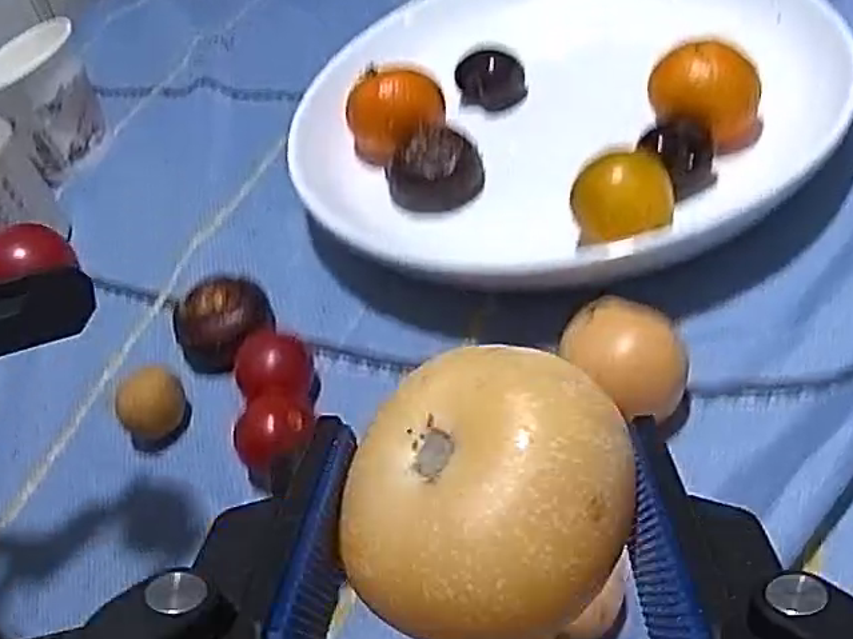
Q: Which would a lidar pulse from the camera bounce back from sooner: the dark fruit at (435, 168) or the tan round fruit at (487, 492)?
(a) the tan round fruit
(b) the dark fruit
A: a
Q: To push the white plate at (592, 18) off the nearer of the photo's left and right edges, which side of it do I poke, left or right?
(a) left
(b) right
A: a
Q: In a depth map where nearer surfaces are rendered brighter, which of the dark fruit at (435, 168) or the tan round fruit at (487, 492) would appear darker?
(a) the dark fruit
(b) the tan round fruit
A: a
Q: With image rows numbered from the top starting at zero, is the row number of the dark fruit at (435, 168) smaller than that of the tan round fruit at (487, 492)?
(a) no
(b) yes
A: b
